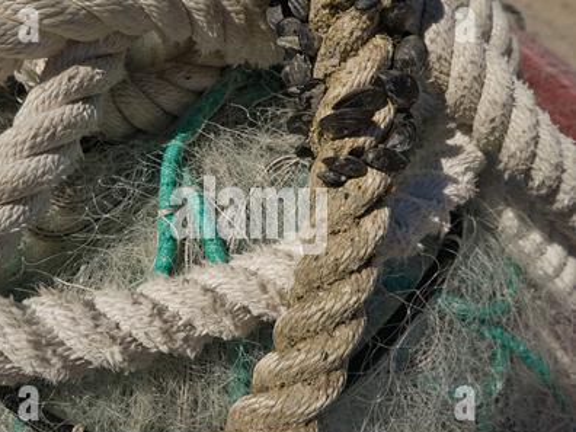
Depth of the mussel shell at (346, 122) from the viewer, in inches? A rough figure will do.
35 inches

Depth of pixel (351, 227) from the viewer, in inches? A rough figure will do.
35 inches

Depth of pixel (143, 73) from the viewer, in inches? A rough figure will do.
40 inches

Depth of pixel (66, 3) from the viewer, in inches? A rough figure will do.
36 inches

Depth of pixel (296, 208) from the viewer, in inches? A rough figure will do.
39 inches

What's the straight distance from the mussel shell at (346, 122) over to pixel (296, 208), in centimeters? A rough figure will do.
11 centimeters

